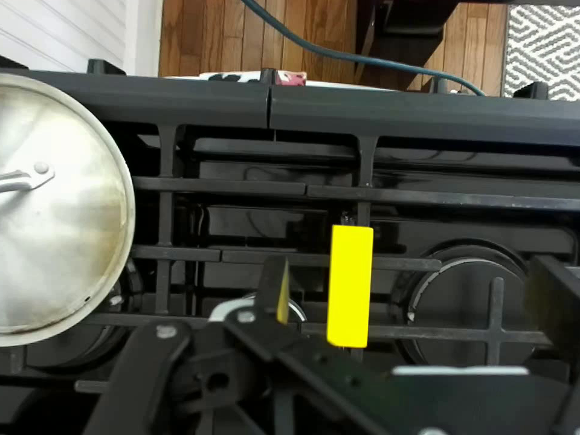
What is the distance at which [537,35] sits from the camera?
1.222 meters

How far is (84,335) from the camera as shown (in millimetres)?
357

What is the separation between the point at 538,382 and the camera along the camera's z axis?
0.295 feet

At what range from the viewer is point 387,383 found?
82 mm

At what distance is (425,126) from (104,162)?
233 mm

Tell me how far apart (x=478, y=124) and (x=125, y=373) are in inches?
11.76

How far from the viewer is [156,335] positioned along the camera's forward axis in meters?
0.107

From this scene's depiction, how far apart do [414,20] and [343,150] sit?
369 millimetres

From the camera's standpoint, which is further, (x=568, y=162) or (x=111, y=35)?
(x=111, y=35)

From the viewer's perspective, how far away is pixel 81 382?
0.343 metres

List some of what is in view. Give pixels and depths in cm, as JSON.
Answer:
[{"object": "steel lid", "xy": [38, 241], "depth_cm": 32.7}]

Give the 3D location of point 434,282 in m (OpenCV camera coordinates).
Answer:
(0.118, 0.053, 0.354)

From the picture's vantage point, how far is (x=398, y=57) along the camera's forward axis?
0.705 m

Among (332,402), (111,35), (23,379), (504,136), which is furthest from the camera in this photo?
(111,35)

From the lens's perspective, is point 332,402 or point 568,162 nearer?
point 332,402

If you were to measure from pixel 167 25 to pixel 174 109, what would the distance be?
1128 millimetres

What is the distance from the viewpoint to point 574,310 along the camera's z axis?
0.124 metres

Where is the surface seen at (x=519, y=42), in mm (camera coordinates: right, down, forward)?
(657, -502, 1227)
